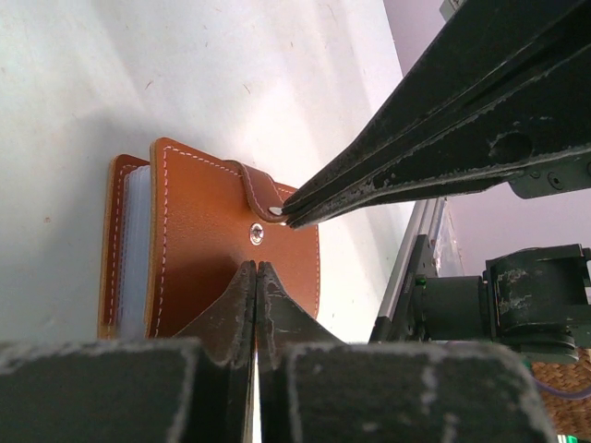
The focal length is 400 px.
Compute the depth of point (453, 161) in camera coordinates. 10.8 cm.
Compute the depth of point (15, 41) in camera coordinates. 11.0 cm.
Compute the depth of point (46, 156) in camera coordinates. 11.4 cm.
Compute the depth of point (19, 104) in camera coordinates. 10.9 cm.
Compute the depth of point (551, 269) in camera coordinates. 34.1 cm.
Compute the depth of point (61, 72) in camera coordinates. 12.2 cm.
